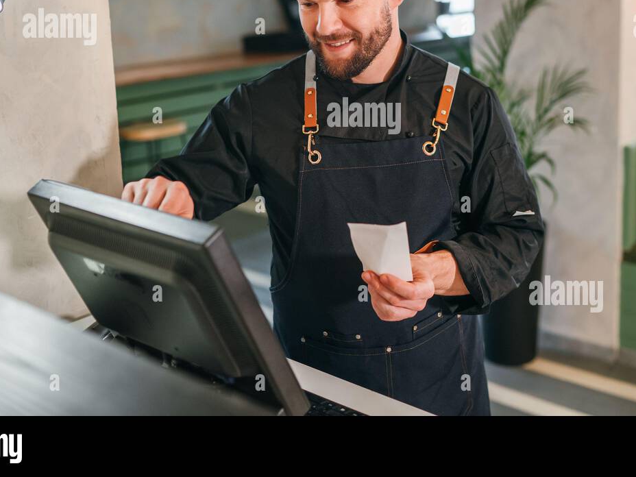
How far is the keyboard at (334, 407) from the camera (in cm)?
128.9
